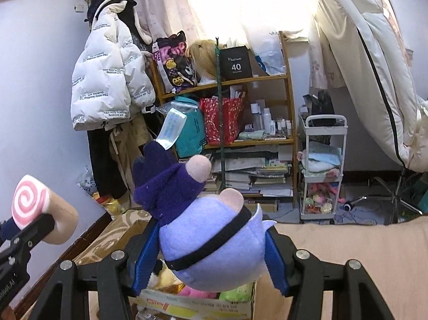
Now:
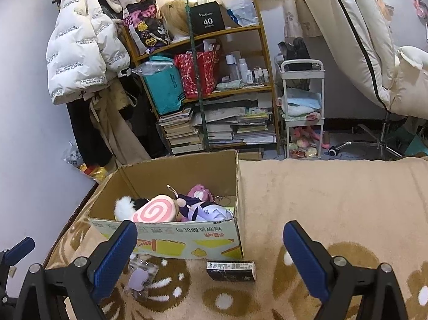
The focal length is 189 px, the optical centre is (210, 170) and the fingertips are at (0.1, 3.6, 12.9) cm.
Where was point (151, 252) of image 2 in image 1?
[160, 310]
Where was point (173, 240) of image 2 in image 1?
[186, 307]
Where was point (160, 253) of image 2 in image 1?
[170, 313]
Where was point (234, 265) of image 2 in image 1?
out of view
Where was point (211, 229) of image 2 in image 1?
[227, 306]
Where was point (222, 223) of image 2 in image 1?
[239, 304]
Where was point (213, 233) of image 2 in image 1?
[228, 309]
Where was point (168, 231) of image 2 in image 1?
[183, 301]
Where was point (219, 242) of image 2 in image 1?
[232, 315]
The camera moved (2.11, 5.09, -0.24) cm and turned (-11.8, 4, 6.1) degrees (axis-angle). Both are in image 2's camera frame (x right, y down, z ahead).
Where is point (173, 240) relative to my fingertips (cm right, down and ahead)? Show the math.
Match in image 1: (186, 307)
Lens distortion: too large to triangulate
Depth ≈ 24.3 cm
Right of the camera ≈ -5.1 cm
Down from the camera ≈ 9.6 cm
From the fingertips = (right, down, depth) − fingertips = (-5.1, 9.6, 24.3) − (0.1, 3.6, 12.9) = (-5.2, 6.0, 11.4) cm
Would the fingertips close on that exact spot? no
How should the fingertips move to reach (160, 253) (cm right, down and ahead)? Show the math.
Match in image 1: (170, 313)
Lens distortion: noticeable, but triangulation still works here
With the camera's turn undone = (170, 313) rotated by (11.8, -4, -6.1) degrees = (174, 264)
Parallax in x = 174 − 160 = 14 px
Pixels from centre = 174 − 210 = -36 px
Depth = (focal length × move right − pixels from centre × move ahead) ÷ parallax = (189 × 2.11 − (-36) × (-0.24)) ÷ 14 = (398.79 − 8.64) ÷ 14 = 390.15 ÷ 14 = 27.9 cm
Right of the camera ≈ -8.1 cm
Down from the camera ≈ 13.7 cm
From the fingertips = (right, down, depth) − fingertips = (-8.1, 13.7, 27.9) − (0.1, 3.6, 12.9) = (-8.2, 10.1, 15.0) cm
Would the fingertips close on that exact spot? no
